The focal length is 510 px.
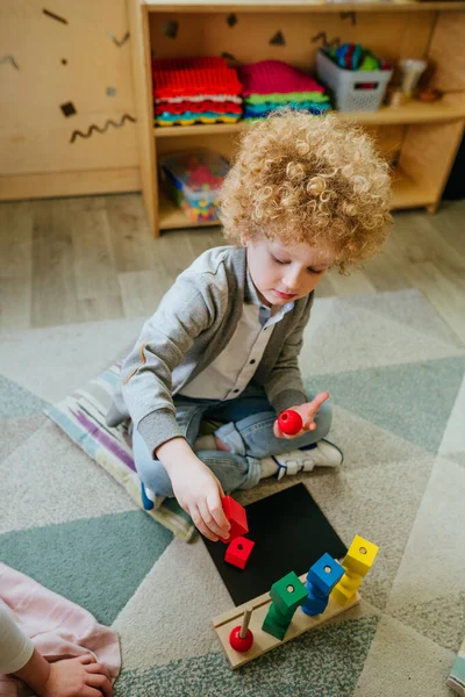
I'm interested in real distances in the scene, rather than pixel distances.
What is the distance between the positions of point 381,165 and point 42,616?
89 cm

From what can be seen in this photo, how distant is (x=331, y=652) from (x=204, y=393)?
0.49 m

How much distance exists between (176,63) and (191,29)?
0.12 meters

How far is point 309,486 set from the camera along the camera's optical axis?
105 centimetres

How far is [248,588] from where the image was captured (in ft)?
2.89

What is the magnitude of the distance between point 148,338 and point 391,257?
1.18 m

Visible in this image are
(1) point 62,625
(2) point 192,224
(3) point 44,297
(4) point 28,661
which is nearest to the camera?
(4) point 28,661

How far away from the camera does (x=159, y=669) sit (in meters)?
0.79

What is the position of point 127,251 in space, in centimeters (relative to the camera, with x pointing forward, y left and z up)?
(165, 34, 31)

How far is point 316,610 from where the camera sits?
0.83m

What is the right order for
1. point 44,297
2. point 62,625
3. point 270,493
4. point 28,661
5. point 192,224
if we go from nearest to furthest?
point 28,661 < point 62,625 < point 270,493 < point 44,297 < point 192,224

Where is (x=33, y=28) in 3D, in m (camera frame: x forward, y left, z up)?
(1.51, 0.59, 0.94)

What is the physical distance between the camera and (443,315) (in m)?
1.51

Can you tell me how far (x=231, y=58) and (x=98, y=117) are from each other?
478 millimetres

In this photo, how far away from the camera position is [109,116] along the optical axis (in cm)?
171

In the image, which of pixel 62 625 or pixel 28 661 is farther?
pixel 62 625

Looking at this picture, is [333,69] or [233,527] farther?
[333,69]

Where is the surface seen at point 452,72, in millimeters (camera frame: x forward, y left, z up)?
(1721, -739, 926)

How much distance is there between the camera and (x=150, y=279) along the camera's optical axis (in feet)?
5.08

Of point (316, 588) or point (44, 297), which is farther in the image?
point (44, 297)

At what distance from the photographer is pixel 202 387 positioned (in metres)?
1.00

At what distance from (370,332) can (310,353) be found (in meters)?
0.20

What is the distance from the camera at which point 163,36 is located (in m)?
1.57
